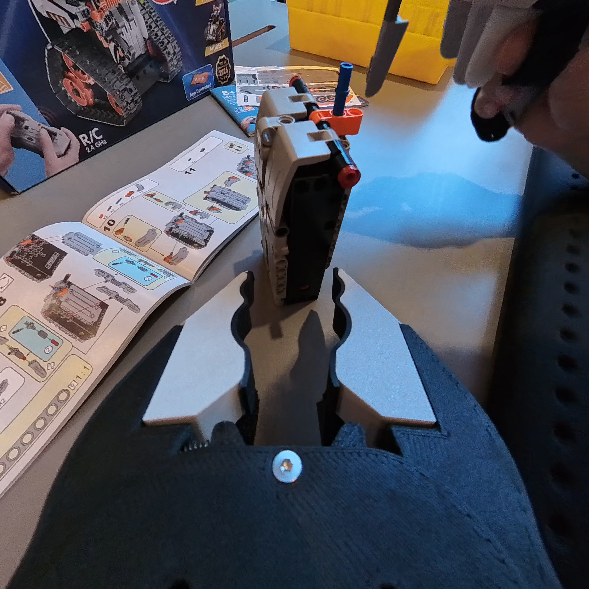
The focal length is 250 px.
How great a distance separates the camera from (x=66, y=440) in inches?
5.43

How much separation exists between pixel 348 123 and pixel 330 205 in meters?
0.036

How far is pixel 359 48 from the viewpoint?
0.398m

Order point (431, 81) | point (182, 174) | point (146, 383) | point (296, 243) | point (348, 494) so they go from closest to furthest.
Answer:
point (348, 494) → point (146, 383) → point (296, 243) → point (182, 174) → point (431, 81)

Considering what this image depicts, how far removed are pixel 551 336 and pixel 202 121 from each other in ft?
1.323

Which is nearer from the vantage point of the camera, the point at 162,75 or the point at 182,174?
the point at 182,174

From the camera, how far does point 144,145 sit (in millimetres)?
281

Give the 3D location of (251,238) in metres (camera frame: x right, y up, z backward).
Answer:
(-0.038, 0.049, -0.218)

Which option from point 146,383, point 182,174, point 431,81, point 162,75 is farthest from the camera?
point 431,81

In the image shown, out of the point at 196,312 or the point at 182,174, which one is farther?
the point at 182,174

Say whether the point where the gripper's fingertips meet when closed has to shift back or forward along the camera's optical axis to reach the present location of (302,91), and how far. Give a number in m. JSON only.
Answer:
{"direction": "back", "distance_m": 0.036}

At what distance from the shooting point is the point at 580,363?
15.0cm

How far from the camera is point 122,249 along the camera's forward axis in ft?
0.651

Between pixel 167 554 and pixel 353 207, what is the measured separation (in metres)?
0.252

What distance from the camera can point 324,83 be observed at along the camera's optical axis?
372mm

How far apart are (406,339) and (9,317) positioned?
240mm

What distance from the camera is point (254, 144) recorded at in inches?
5.14

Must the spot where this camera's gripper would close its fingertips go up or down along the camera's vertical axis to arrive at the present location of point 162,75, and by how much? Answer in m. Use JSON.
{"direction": "up", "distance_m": 0.236}

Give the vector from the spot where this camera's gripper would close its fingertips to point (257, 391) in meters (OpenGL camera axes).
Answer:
(-0.022, -0.075, -0.001)

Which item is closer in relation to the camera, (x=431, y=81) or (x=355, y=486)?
(x=355, y=486)

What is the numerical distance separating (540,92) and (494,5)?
102 mm

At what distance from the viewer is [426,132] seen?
12.50 inches

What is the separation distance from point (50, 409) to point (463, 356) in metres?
0.259

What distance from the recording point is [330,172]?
3.84 inches

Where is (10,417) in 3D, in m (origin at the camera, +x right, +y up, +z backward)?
(-0.161, -0.070, -0.140)

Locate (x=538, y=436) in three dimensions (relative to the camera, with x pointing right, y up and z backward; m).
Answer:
(0.129, -0.075, -0.131)

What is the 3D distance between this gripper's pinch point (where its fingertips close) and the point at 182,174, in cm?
18.9
